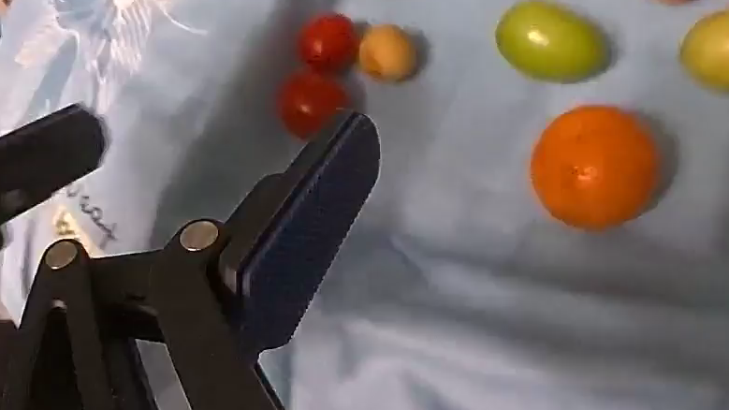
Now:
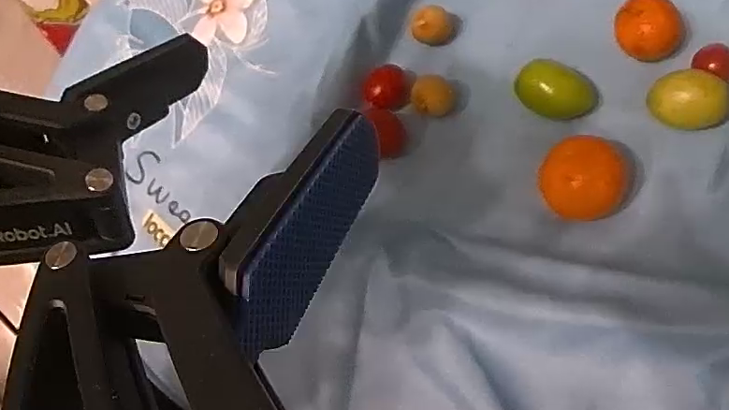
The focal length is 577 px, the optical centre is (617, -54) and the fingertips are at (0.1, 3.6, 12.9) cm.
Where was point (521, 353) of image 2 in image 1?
out of view
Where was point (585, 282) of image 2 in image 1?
[602, 318]
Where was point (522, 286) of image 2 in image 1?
[510, 327]
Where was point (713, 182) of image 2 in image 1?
out of view
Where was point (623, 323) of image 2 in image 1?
[662, 382]
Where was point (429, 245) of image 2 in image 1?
[379, 266]
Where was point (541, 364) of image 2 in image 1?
out of view
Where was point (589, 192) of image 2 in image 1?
[604, 188]
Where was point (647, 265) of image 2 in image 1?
[691, 291]
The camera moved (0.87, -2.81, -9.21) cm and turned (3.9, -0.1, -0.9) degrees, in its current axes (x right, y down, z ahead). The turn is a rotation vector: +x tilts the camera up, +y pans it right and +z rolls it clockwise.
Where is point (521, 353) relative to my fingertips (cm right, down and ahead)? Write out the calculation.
In image 1: out of view, so can't triangulate
Depth by eye ~ 22.1 cm
Right of the camera ~ -4.5 cm
Down from the camera ~ 19.2 cm
Offset = (right, down, depth) - fingertips = (-4.5, 19.2, 22.1) - (0.1, 3.6, 12.9) = (-4.6, 15.6, 9.2) cm
If I closed now, would that point be between the fingertips? no
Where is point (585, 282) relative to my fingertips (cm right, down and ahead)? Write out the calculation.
In image 1: (602, 318)
Lens distortion: large, but it mostly cancels out here
Corrected for the turn = (602, 318) rotated by (-3.9, 0.1, 0.9) degrees = (596, 376)
Shift in y = 376 - 282 = 94 px
Pixels from centre = 376 - (-54) = 430 px
Depth = (focal length * move down - pixels from centre * move ahead) / shift = (577 * (-2.81) - 430 * (-9.21)) / 94 = (-1621.37 - (-3960.3)) / 94 = 2338.93 / 94 = 24.9 cm
Right of the camera ~ -1.6 cm
Down from the camera ~ 16.5 cm
Offset = (right, down, depth) - fingertips = (-1.6, 16.5, 24.9) - (0.1, 3.6, 12.9) = (-1.7, 12.9, 12.0) cm
If I closed now, would that point be between the fingertips? no
